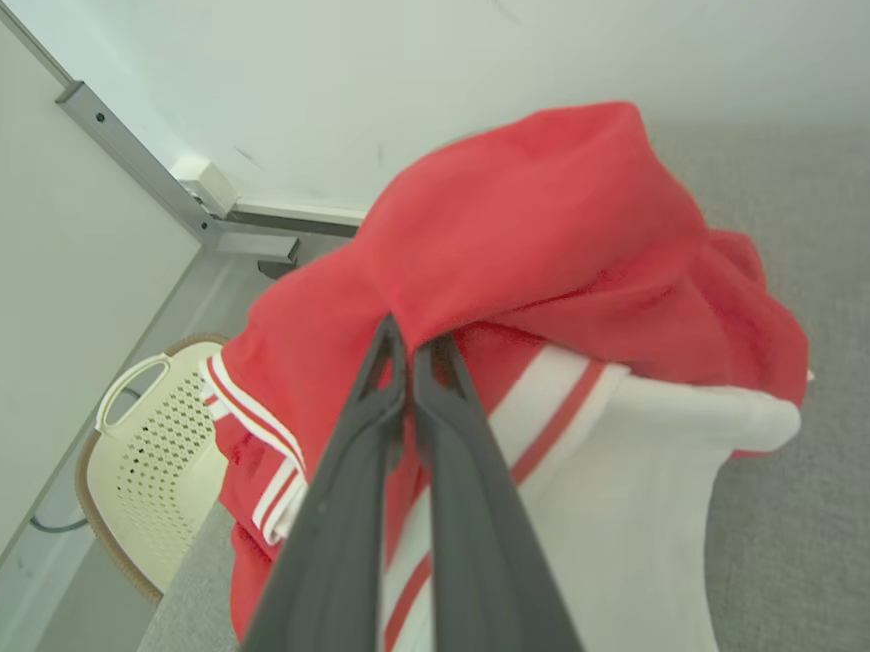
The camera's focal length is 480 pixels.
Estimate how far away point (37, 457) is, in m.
0.655
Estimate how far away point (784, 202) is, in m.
0.233
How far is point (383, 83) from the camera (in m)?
0.525
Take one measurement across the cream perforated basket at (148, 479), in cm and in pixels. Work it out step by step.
True size ≈ 27.3 cm
Opposite edges: (119, 566), (196, 341)
Size in the image = sqrt((196 - 119)^2 + (566 - 341)^2) = 238 px
